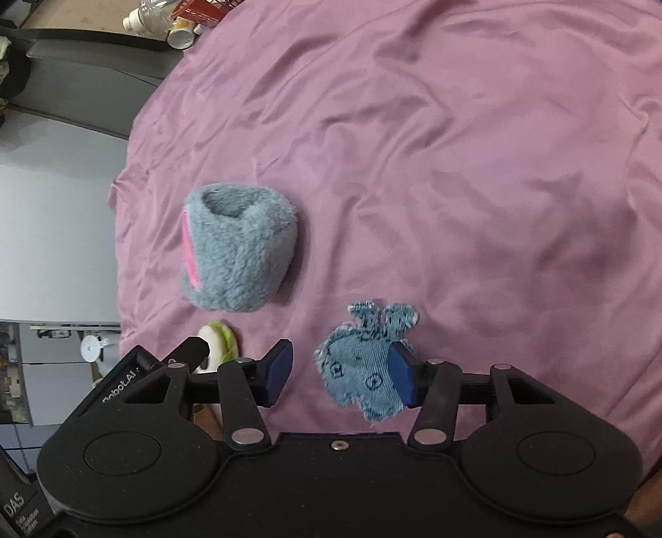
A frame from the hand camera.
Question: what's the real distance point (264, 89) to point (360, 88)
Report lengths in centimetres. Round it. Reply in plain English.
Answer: Measured point to point, point (264, 89) and point (360, 88) are 12 centimetres apart.

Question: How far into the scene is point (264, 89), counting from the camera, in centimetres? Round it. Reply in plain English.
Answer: Along the camera's viewing axis, point (264, 89) is 25 centimetres out.

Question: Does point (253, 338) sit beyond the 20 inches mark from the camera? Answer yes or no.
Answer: no

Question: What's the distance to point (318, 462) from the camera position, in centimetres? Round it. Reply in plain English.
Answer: Point (318, 462) has a depth from the camera of 5 centimetres.

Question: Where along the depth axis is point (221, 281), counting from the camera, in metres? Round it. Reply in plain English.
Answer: From the lens, point (221, 281) is about 0.18 metres away.

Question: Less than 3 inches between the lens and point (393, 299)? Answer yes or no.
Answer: no

